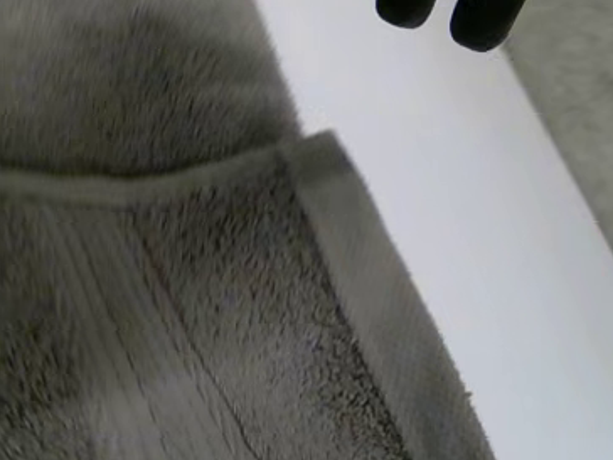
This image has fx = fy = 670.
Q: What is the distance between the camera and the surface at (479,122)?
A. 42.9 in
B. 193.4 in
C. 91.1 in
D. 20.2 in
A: D.
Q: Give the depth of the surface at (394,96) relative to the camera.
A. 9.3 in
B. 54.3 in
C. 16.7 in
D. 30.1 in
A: C.
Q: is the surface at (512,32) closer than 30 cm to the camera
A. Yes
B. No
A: B.
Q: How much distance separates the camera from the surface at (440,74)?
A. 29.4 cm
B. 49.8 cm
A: B.
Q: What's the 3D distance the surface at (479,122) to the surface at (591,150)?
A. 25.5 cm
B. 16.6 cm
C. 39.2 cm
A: B.
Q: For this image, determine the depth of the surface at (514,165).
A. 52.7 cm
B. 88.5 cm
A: A.
